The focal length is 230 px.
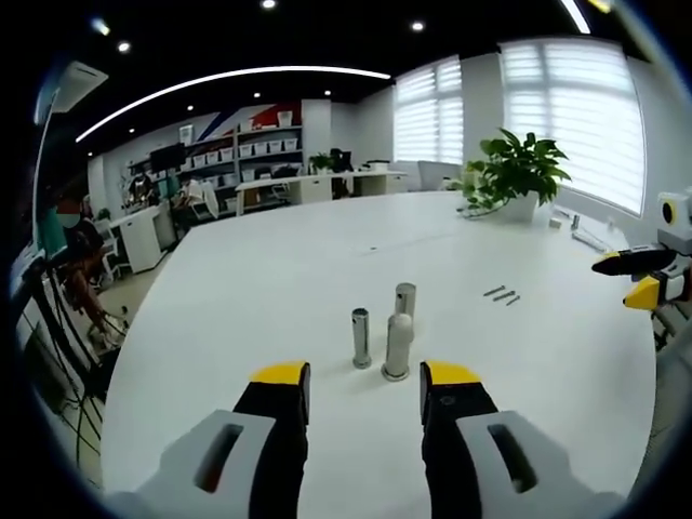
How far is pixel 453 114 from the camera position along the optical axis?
8.879 feet

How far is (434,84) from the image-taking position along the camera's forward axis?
281.8 cm

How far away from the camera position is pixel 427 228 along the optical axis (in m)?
0.597

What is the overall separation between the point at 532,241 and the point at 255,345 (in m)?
0.692

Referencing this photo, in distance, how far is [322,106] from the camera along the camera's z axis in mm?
4655

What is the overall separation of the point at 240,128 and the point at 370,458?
5796mm

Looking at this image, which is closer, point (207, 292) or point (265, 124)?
point (207, 292)

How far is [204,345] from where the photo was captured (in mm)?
215

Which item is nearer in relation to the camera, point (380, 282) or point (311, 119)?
point (380, 282)

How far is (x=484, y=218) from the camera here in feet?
2.369

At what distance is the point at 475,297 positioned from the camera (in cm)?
29.9

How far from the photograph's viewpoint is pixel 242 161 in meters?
4.263

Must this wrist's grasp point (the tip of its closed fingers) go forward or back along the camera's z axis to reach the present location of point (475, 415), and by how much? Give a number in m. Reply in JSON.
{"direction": "back", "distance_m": 0.057}

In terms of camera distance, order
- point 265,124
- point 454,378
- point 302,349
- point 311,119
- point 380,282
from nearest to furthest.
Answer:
point 454,378 < point 302,349 < point 380,282 < point 265,124 < point 311,119

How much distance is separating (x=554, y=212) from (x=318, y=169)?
122.19 inches

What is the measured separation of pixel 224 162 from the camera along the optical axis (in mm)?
4075

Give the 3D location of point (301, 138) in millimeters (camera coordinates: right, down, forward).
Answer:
(-1372, -2907, 4679)

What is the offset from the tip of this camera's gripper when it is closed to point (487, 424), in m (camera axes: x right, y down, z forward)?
(0.038, -0.006, -0.063)

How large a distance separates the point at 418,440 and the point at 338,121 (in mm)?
6187

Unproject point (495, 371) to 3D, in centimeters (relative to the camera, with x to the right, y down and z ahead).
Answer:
(13.5, 10.8, 18.0)

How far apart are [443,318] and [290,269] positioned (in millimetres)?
266

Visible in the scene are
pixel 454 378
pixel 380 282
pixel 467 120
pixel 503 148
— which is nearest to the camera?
pixel 454 378

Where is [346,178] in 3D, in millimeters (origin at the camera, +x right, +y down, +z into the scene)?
(-248, -1584, 4110)

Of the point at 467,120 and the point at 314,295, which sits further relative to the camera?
the point at 467,120

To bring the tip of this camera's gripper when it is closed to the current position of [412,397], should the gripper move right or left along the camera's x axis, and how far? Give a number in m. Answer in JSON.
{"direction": "right", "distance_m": 0.042}

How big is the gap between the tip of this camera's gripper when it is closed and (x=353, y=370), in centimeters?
9.5

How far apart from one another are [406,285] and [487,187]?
71.4 cm
